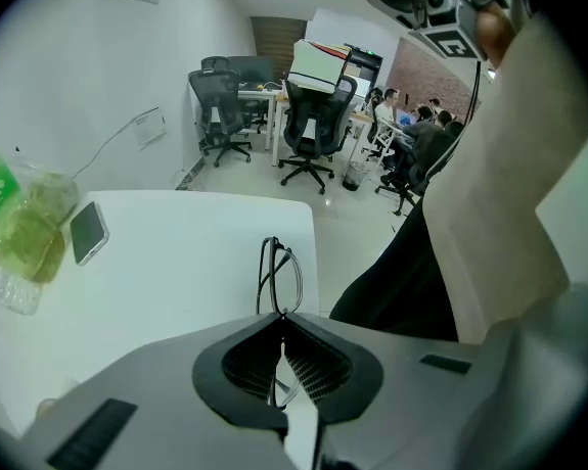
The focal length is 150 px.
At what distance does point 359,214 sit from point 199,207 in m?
1.530

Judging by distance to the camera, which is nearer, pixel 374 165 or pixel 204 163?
pixel 204 163

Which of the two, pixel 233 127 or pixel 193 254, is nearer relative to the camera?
pixel 193 254

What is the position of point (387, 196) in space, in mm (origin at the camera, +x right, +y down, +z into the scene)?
(1190, -490, 1806)

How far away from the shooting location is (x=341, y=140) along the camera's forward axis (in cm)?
126.0

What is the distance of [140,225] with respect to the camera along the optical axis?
174mm

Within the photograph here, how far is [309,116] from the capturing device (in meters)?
1.039

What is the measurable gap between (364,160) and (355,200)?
1164 mm

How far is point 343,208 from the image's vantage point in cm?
149.9

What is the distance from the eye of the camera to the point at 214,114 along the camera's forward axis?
120.8 centimetres

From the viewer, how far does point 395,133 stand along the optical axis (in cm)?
147.1

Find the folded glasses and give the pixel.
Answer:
(278, 276)

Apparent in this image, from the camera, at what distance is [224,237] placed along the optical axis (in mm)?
192

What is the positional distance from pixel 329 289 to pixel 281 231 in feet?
2.984

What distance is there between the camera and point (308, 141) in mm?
1188

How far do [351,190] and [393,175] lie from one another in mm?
699

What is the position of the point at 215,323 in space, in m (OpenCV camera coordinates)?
(-0.079, 0.091, 0.132)

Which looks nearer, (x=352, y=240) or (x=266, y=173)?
(x=352, y=240)
